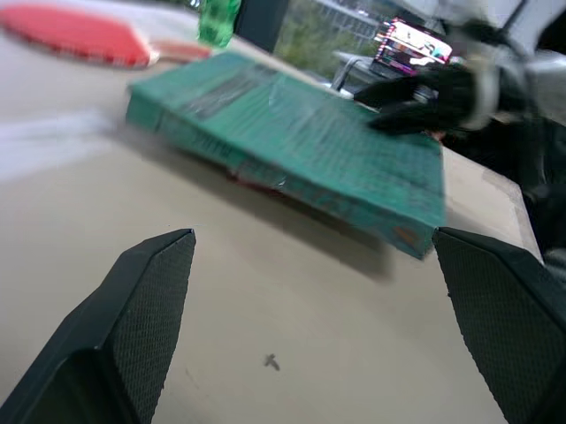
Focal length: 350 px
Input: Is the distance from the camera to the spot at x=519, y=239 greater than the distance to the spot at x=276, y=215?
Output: Yes
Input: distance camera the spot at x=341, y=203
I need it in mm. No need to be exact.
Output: 235 millimetres
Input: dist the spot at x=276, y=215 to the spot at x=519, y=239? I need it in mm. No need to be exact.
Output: 322 millimetres
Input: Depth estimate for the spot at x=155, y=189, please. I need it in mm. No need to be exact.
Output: 227 millimetres
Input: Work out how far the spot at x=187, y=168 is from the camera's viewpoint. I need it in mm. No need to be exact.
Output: 262 millimetres
